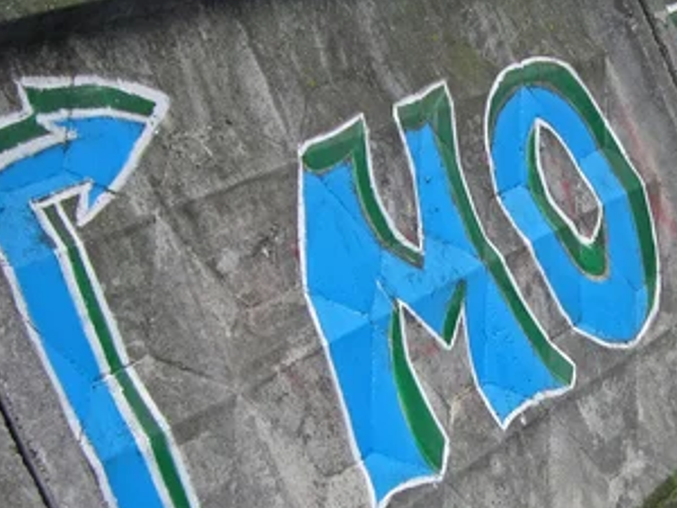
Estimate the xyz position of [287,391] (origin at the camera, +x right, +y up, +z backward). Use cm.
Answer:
(-12, -32, -330)

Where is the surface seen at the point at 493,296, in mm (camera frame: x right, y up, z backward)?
(428, -119, -3879)

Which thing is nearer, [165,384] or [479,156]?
[165,384]

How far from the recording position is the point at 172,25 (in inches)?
134

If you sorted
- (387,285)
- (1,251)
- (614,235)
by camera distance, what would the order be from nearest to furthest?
(1,251) → (387,285) → (614,235)

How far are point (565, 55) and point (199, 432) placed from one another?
1.97m

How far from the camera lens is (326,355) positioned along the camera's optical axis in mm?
3407

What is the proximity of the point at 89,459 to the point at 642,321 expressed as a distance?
2.03m

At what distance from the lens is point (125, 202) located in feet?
10.4

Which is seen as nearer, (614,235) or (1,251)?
(1,251)

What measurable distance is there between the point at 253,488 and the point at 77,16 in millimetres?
1121

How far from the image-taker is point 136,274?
3120mm

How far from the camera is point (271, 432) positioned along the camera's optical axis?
324cm

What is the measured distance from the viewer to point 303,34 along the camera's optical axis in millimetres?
3694

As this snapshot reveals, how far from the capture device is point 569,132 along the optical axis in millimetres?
4348

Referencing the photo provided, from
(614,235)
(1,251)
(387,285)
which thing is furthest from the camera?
(614,235)

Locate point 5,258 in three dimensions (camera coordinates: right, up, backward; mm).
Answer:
(-675, -10, -2926)

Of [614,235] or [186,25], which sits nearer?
[186,25]

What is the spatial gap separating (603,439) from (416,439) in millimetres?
785

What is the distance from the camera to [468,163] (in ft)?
13.0

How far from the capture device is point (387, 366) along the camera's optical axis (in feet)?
11.6

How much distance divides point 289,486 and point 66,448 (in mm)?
580

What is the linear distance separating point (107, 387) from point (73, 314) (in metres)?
0.17
